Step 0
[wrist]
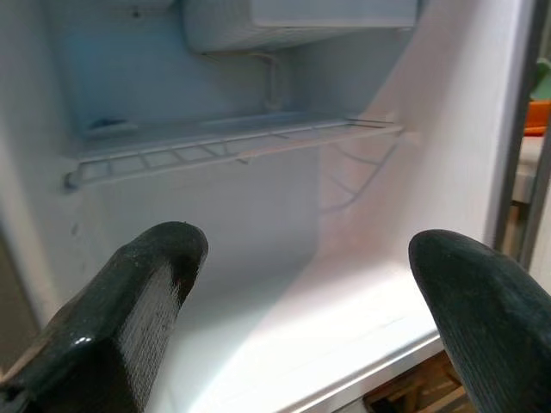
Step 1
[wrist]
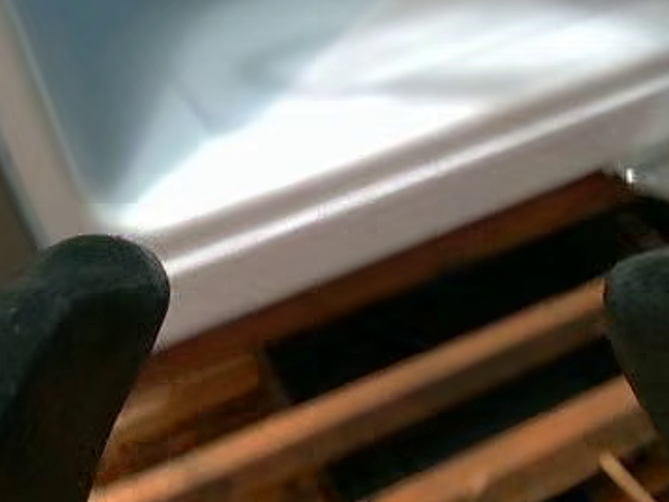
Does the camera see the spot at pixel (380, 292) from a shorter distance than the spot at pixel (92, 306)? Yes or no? no
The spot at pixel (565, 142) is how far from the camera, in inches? about 8.9 in
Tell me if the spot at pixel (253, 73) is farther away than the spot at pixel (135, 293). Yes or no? yes
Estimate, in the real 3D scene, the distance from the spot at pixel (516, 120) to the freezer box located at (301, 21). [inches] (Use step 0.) about 7.7 in
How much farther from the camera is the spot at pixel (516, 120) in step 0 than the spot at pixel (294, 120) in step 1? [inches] 3.1 in
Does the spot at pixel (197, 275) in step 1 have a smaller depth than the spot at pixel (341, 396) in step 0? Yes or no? yes
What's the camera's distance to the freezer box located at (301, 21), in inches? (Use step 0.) about 10.8 in
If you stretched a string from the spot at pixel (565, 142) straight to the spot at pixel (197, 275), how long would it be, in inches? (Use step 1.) about 4.6 in
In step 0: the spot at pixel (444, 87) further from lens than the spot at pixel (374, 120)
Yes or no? no
